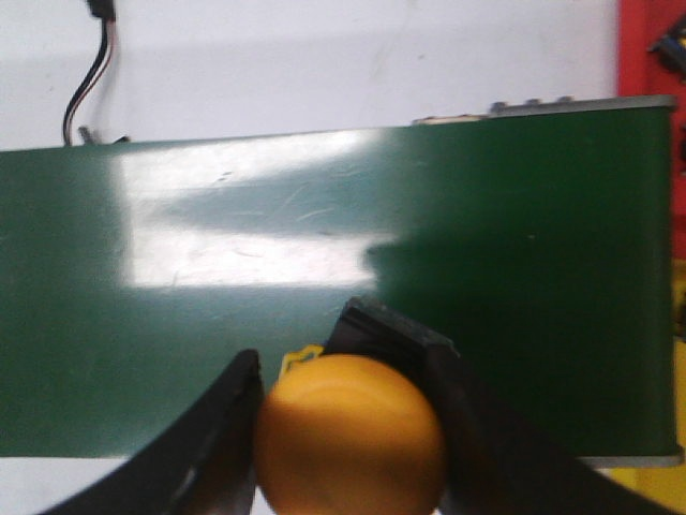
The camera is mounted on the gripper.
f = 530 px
Operator: How far into the scene is point (286,313), counting from the camera?
Robot: ~9.6 inches
Operator: What's the distance to point (654,98) from the camera position?
Robot: ~8.9 inches
Operator: Order point (202,165) and point (590,71) by distance to the camera: which is closest?
Robot: Point (202,165)
Operator: Calculate the distance from point (447,176) to point (654,98).
Robot: ~3.6 inches
Operator: Compute the norm of the vector from point (163,299) to point (17,209).
Robot: ~3.4 inches
Operator: what depth is point (447,176) at
Robot: ~9.3 inches
Operator: Is distance camera to point (17,209) smaller than 20 inches?
Robot: Yes
